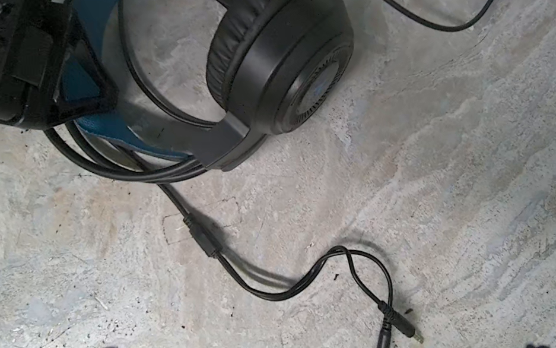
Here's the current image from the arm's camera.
From the camera's viewpoint, the closer of the spot at pixel [51, 53] and the spot at pixel [392, 328] is the spot at pixel [51, 53].
Judging by eye, the spot at pixel [376, 31] is 31 cm from the camera.
Of the spot at pixel [158, 271] and the spot at pixel [330, 65], nearest the camera position is the spot at pixel [330, 65].
The estimated depth of the spot at pixel [396, 69] from the camera is 30 cm.
Looking through the camera, the spot at pixel [295, 89] is about 22 cm away.
The actual distance between the spot at pixel [295, 89] and the spot at pixel [51, 53] is close to 14 cm.
